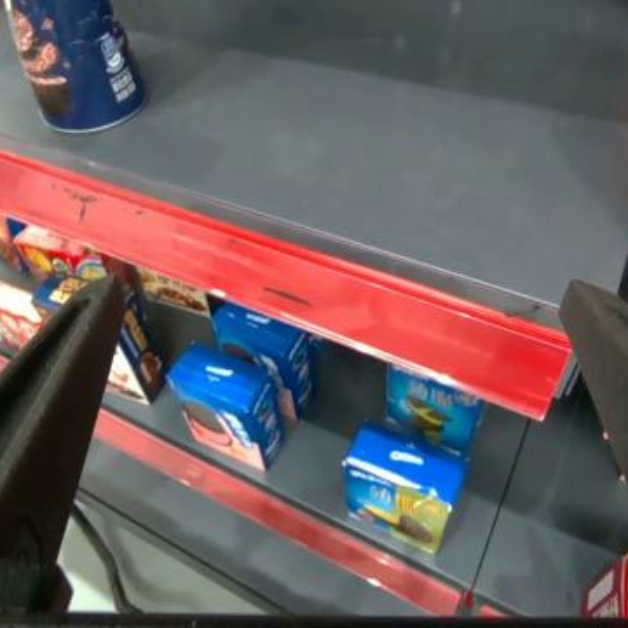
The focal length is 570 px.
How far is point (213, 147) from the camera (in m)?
0.32
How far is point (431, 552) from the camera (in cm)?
56.8
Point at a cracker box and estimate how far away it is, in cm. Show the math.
Pixel: (222, 386)
Edges: (168, 375), (281, 429)
Span in pixels = sqrt((281 - 168)**2 + (429 - 375)**2) = 125 px
True span ~ 13.7 cm
Depth = focal length * true span / span in pixels = 570 * 13.7 / 125 = 62.5 cm
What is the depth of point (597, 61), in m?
0.33
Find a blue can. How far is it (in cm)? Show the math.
Pixel: (70, 37)
Edges: (27, 74), (128, 40)
Span in pixels = sqrt((128 - 27)**2 + (74 - 40)**2) = 107 px
True span ~ 5.9 cm
Depth = focal length * true span / span in pixels = 570 * 5.9 / 107 = 31.4 cm
